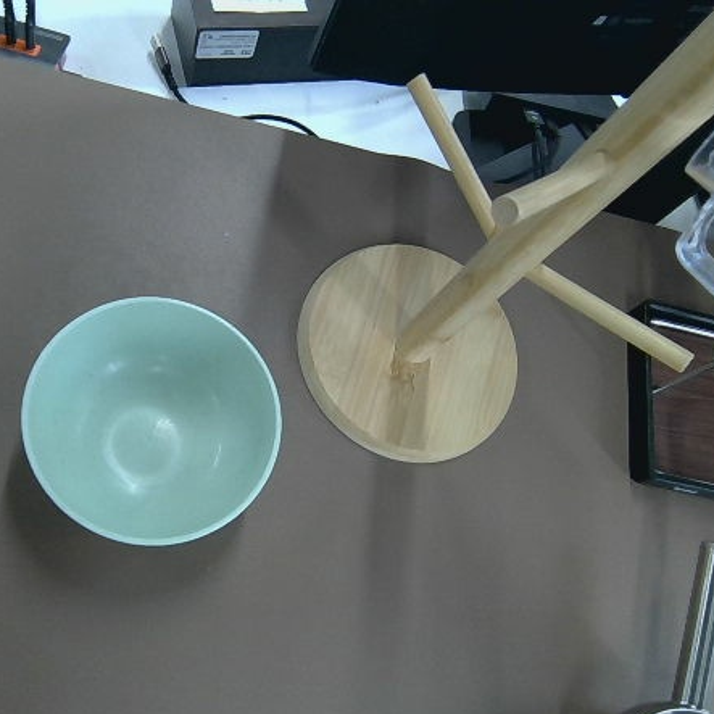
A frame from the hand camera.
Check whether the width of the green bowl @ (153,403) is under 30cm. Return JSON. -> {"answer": true}
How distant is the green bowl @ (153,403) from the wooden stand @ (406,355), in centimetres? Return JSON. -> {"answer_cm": 16.2}
